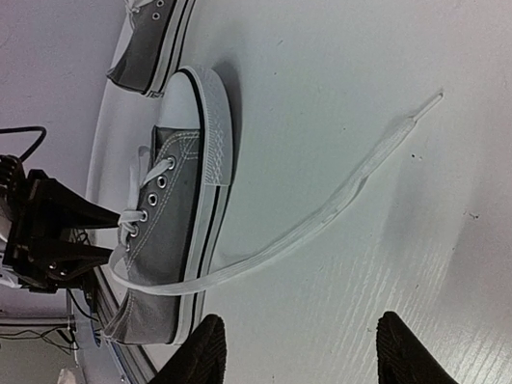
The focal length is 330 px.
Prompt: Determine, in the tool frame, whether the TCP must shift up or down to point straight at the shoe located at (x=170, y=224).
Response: down

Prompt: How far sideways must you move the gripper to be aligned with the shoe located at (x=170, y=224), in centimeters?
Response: 10.0 cm to the left

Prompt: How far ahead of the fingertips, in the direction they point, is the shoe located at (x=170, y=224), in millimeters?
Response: about 126 mm

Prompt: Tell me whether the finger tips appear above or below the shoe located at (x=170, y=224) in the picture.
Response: below

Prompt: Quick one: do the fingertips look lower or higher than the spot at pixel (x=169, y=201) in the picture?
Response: lower

